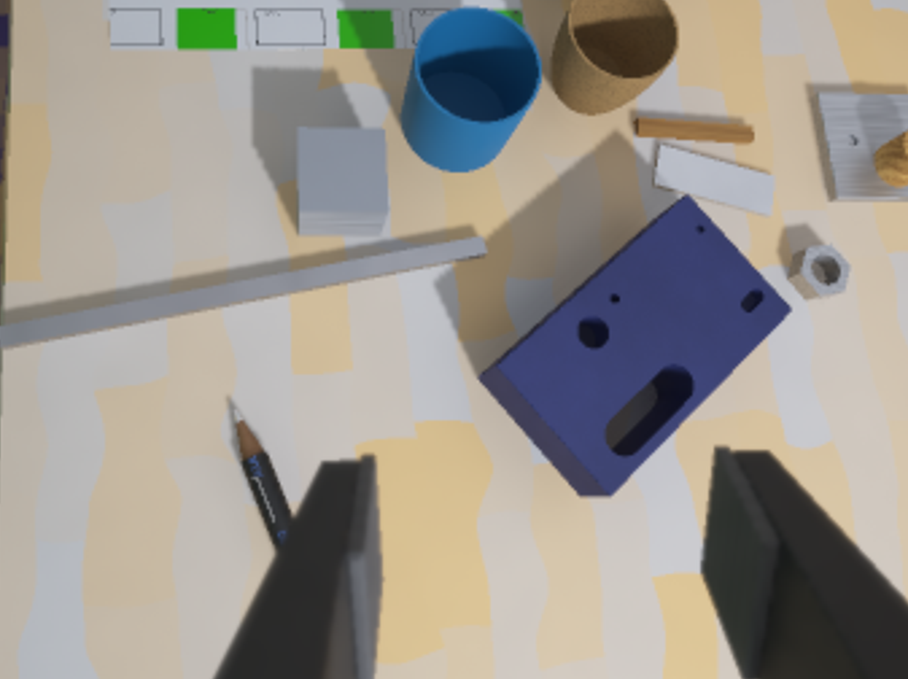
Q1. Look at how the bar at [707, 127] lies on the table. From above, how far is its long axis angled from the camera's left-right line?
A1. 0°

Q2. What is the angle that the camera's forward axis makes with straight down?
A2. 14°

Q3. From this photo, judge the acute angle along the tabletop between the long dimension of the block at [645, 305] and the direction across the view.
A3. 42°

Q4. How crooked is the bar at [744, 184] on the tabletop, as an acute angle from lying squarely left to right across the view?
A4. 12°

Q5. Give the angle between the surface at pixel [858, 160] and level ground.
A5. 1°

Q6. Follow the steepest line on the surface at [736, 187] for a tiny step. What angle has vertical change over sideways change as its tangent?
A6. 0°

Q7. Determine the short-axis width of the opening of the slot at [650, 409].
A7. 2cm

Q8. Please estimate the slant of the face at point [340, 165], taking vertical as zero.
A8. 90°

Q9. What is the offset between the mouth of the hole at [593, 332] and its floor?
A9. 2cm

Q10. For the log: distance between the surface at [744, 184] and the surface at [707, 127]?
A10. 4cm

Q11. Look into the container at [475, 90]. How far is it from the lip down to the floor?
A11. 6cm

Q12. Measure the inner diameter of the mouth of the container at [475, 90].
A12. 6cm

